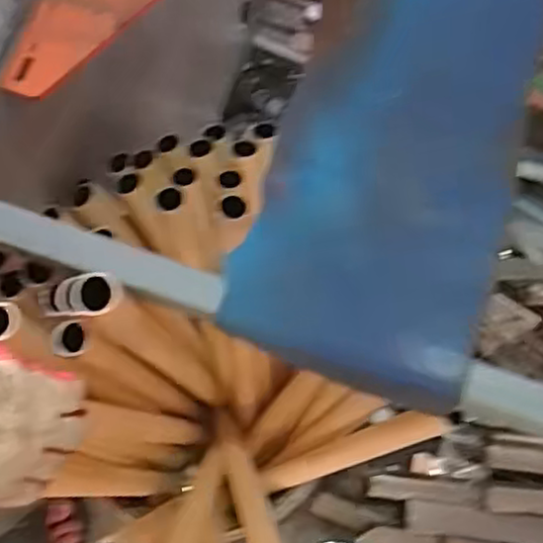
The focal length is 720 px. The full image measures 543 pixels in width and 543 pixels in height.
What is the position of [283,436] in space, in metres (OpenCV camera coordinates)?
(0.014, 0.190, 0.827)

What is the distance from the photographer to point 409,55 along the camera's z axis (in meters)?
0.513

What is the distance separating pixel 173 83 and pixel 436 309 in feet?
3.020

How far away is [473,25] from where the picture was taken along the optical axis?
1.698 ft

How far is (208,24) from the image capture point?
1186mm

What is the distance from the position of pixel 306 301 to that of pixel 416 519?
628 millimetres

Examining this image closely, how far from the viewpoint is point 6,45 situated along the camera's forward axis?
0.526 metres

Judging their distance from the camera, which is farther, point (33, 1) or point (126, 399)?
point (126, 399)

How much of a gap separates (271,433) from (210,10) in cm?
70.7

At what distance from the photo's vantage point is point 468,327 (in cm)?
45.4

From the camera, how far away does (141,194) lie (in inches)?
25.12

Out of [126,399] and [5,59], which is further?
[126,399]

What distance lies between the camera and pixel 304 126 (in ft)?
1.631

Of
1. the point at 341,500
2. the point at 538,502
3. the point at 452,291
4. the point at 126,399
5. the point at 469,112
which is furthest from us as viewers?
the point at 341,500

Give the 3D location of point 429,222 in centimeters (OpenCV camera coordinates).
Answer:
(10.6, -3.3, 47.7)

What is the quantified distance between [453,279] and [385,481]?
0.626 m

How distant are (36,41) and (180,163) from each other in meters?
0.161

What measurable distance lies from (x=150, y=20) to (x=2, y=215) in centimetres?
77.1

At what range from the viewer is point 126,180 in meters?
0.643

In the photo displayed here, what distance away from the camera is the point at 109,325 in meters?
0.559

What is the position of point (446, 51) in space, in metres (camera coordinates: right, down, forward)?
(0.127, -0.159, 0.516)

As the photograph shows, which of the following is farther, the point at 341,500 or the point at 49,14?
the point at 341,500

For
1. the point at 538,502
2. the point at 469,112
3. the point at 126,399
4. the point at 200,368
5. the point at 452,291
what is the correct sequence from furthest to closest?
1. the point at 538,502
2. the point at 200,368
3. the point at 126,399
4. the point at 469,112
5. the point at 452,291
